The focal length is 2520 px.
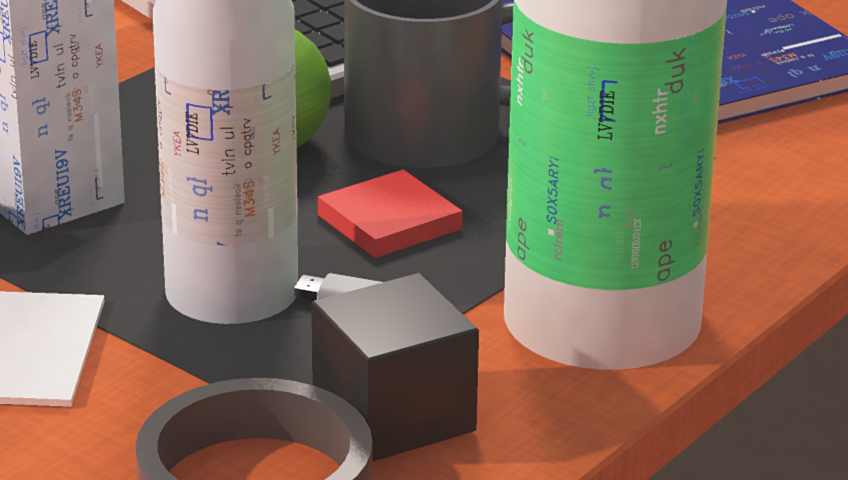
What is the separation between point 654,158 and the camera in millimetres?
1035

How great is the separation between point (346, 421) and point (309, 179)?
0.810ft

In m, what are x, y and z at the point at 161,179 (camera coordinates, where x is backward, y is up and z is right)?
(-1.098, 0.026, -0.115)

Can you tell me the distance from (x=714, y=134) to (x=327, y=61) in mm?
302

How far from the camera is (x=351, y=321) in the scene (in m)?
1.017

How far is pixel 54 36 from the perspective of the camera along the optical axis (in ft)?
3.735

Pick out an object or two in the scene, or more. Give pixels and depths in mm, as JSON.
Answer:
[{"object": "block", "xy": [399, 362], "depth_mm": 1001}, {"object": "tile", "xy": [389, 213], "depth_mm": 1178}]

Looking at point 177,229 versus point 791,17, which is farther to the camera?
point 791,17

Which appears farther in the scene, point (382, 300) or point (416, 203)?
point (416, 203)

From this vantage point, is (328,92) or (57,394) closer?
(57,394)

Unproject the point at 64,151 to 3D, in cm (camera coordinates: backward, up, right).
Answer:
(-116.8, 4.1, -16.7)

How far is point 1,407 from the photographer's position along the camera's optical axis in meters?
1.052

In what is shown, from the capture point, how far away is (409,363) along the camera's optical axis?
100.4 centimetres

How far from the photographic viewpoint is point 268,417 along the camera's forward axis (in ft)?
3.378

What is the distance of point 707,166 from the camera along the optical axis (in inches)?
41.75

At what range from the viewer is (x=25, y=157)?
1.156 m

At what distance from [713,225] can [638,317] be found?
137mm

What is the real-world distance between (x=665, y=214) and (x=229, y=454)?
0.678 ft
